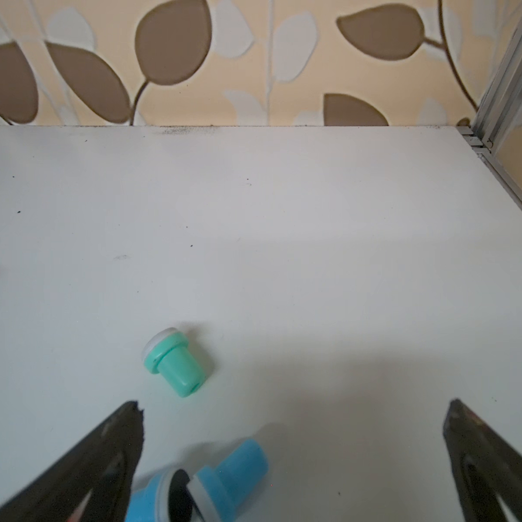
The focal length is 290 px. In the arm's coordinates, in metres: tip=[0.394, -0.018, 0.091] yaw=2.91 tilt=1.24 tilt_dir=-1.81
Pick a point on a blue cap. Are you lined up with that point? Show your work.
Blue cap: at (222, 486)
Where the gripper would land if it went straight down: (291, 474)
Offset right in the picture ≈ -0.031 m
Offset up in the picture ≈ -0.008 m
Picture right, in the arm's axes = (cos(yaw), sin(yaw)) = (cos(2.91), sin(2.91)) = (-0.973, 0.230)
Picture up, in the arm's axes = (-sin(yaw), cos(yaw)) = (-0.230, -0.973)
Move = offset right · picture right + offset up · picture up = -0.031 · (-0.973, 0.230) + (-0.008) · (-0.230, -0.973) = (0.032, 0.001) m
Target = tip + move = (0.394, -0.018) + (0.032, 0.001) = (0.426, -0.017) m
Length of the move = √(0.032² + 0.001²) = 0.032 m
Lined up (within 0.02 m)? 0.032 ≥ 0.02, so no
